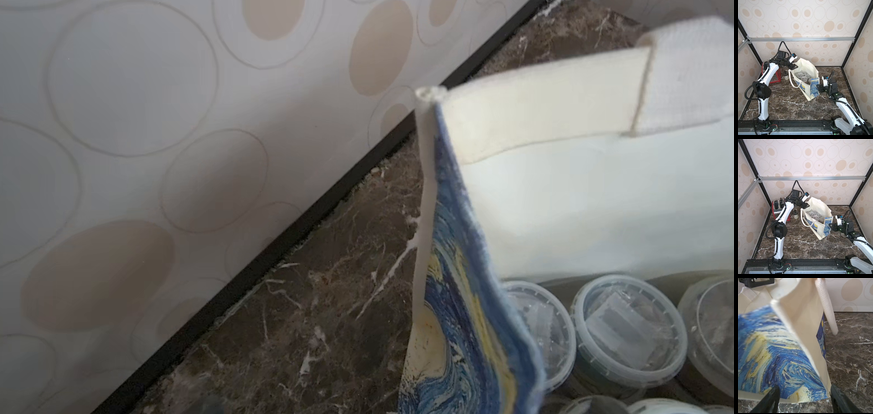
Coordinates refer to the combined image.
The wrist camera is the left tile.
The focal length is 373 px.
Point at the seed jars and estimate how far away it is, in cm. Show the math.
Position in the image: (627, 328)
Endpoints: (577, 342), (684, 321)
Size in the image = sqrt((684 - 577)^2 + (342 - 321)^2) = 109 px
True size ≈ 6.9 cm
Distance from the camera = focal length * true size / size in the image = 373 * 6.9 / 109 = 23.6 cm
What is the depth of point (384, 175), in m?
0.458
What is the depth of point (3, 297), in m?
0.252
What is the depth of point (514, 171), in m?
0.153
